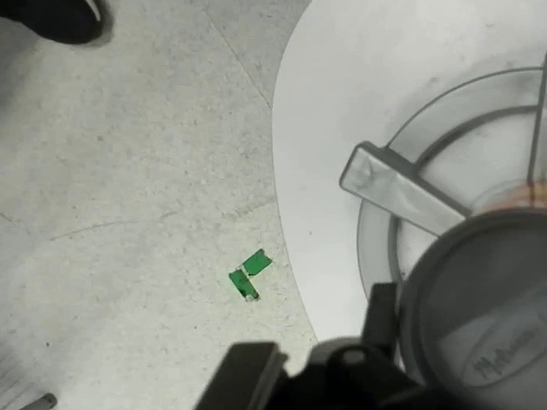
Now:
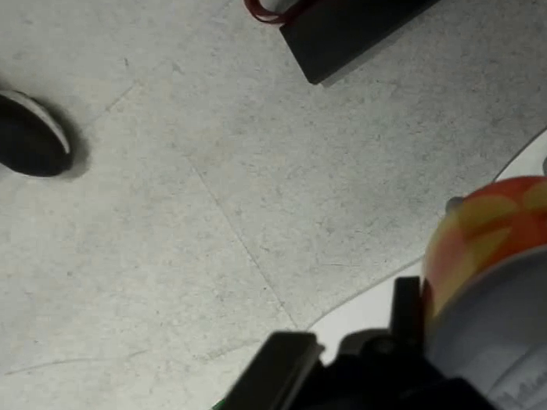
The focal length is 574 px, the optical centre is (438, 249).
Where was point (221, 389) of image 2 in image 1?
[249, 245]
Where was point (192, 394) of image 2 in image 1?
[223, 251]
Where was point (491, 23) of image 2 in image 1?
out of view
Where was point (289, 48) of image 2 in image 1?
out of view
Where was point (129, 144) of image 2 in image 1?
[148, 1]
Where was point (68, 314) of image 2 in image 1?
[102, 179]
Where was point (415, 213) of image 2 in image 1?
hidden
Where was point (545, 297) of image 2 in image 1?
moved
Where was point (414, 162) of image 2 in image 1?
hidden
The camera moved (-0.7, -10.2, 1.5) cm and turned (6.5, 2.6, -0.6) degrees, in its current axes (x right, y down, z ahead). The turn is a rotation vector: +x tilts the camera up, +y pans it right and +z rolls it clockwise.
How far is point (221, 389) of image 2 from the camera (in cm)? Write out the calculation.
Match in image 1: (249, 245)
Lens distortion: small
Without the rotation = (249, 245) rotated by (-6.5, -2.6, 0.6) degrees = (218, 309)
Disparity in y = 309 - 389 = -80 px
Pixels from centre = 309 - 249 = 60 px
Depth = (focal length × move down - pixels from centre × move ahead) / disparity = (574 × (-10.2) - 60 × 1.5) / (-80) = (-5854.8 - 90) / (-80) = -5944.8 / (-80) = 74.3 cm
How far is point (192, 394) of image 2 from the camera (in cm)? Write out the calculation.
Match in image 1: (223, 251)
Lens distortion: small
Without the rotation = (223, 251) rotated by (-6.5, -2.6, 0.6) degrees = (191, 315)
Disparity in y = 315 - 394 = -79 px
Pixels from centre = 315 - 249 = 66 px
Depth = (focal length × move down - pixels from centre × move ahead) / disparity = (574 × (-10.2) - 66 × 1.5) / (-79) = (-5854.8 - 99) / (-79) = -5953.8 / (-79) = 75.4 cm
